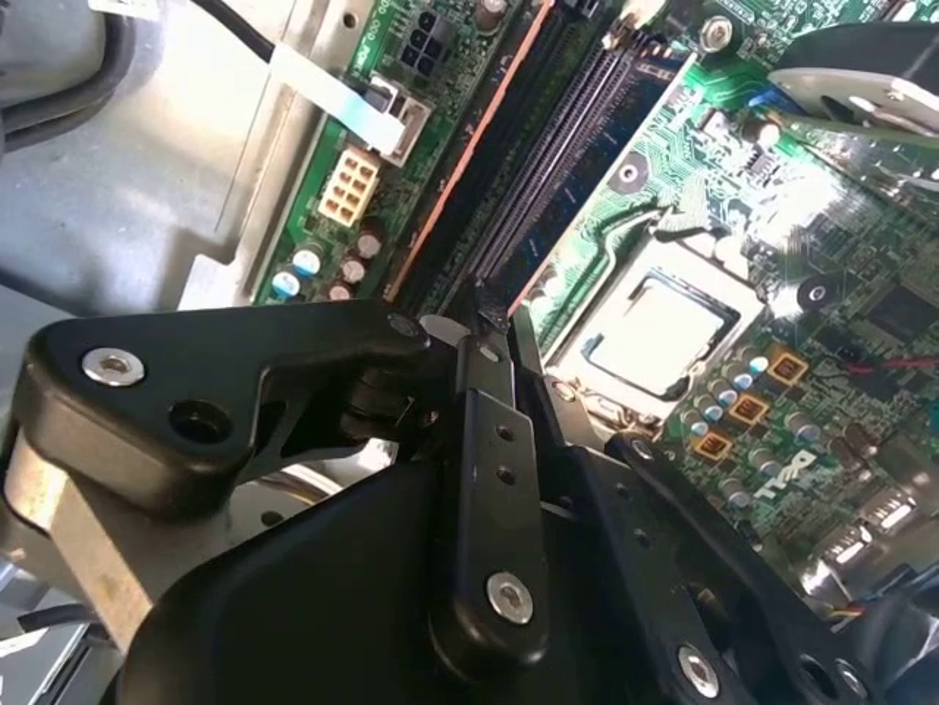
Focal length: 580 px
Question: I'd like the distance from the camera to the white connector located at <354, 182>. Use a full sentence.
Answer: The distance from the camera to the white connector located at <354, 182> is 15.7 cm.

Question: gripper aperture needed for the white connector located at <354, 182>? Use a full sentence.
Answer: A grasp on the white connector located at <354, 182> requires a jaw opening of about 1.2 cm.

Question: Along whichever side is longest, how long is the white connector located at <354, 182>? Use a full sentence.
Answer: The length of the white connector located at <354, 182> is about 2.1 cm.

